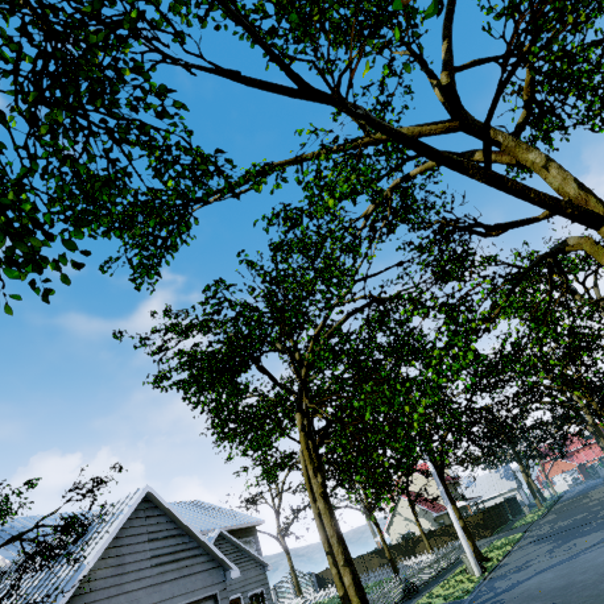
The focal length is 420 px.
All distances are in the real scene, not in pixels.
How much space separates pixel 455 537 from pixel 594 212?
43013mm

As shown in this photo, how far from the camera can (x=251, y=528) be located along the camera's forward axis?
28.0 metres

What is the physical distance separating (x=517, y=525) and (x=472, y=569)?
23369 mm

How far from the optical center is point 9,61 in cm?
508

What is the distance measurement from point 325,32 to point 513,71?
4.12 metres

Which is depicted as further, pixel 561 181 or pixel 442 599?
pixel 442 599

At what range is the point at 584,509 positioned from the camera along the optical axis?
3066 centimetres

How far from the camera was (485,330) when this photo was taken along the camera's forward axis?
9.07 meters

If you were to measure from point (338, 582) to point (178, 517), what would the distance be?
33.8ft

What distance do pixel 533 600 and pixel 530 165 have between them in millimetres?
12263

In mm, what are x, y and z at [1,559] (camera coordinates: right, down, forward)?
(-12093, 10488, 17017)

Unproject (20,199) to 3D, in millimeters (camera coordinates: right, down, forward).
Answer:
(-3689, -1318, 5785)

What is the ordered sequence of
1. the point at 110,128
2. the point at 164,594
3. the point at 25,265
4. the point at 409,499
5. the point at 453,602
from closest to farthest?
the point at 25,265 → the point at 110,128 → the point at 164,594 → the point at 453,602 → the point at 409,499

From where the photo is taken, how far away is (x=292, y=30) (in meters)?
8.91

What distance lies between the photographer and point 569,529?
23.4m

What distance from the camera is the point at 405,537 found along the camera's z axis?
151ft

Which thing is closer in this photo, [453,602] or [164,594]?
[164,594]

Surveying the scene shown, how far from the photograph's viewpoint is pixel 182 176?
5.91m

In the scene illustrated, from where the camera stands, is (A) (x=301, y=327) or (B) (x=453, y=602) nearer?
(A) (x=301, y=327)

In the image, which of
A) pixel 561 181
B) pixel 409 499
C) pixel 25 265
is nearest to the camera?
pixel 25 265

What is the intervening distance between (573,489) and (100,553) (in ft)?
260

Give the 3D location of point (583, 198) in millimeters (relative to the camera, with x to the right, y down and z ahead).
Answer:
(5022, -1815, 7419)

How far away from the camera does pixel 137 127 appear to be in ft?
18.0
